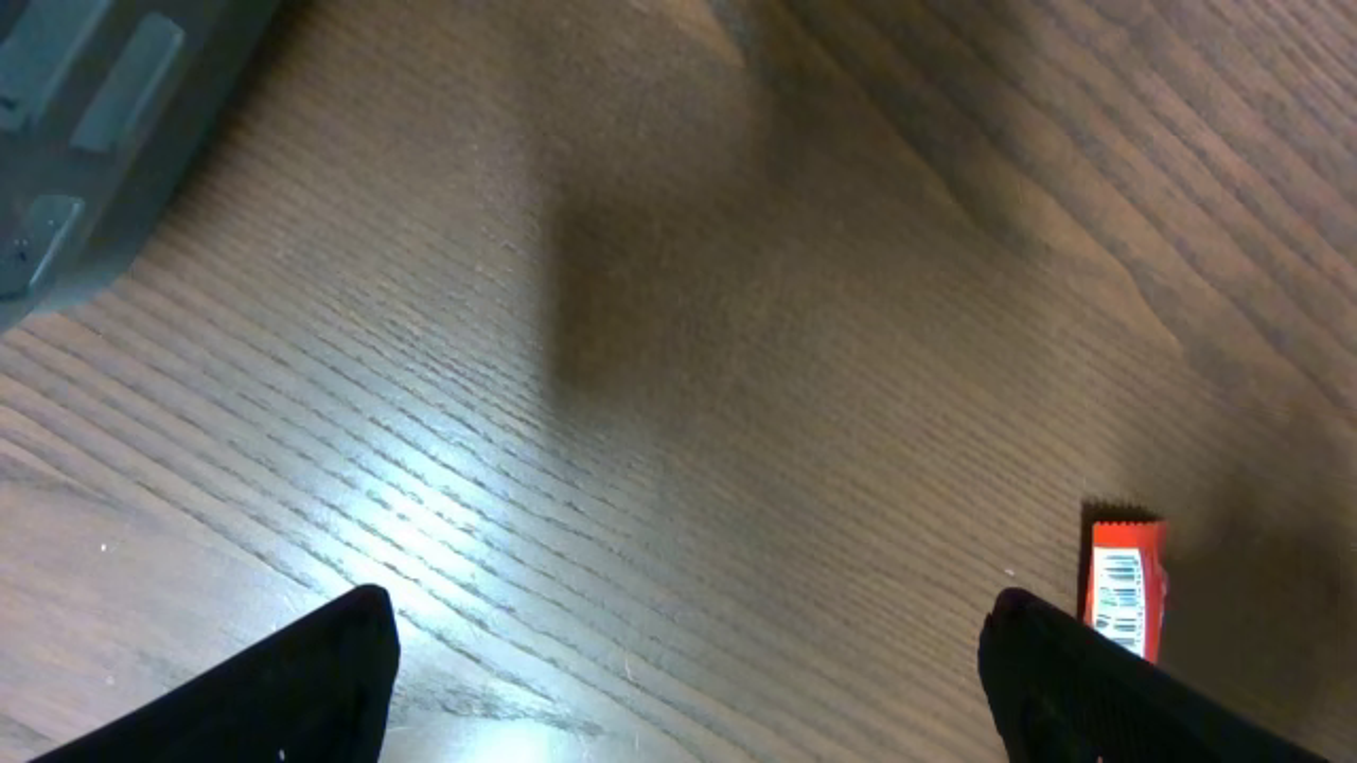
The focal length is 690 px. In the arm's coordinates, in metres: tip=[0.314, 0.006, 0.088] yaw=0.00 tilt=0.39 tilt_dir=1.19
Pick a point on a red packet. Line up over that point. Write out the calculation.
Red packet: at (1129, 581)
Going straight down, the gripper lands at: (626, 466)
Gap right in the picture ≈ 0.159 m
Gap up in the picture ≈ -0.040 m
Picture right, in the arm's axes = (cos(yaw), sin(yaw)) = (cos(0.00), sin(0.00)) = (1.000, 0.000)
Picture up, in the arm's axes = (-sin(yaw), cos(yaw)) = (0.000, 1.000)
Move = gap right * picture right + gap up * picture up = 0.159 * (1.000, 0.000) + (-0.040) * (0.000, 1.000) = (0.159, -0.040) m
New position = tip + move = (0.314, 0.006) + (0.159, -0.040) = (0.473, -0.034) m
Distance to move = sqrt(0.159^2 + (-0.040)^2) = 0.164 m
Already lined up (within 0.02 m)? 0.164 >= 0.02, so no
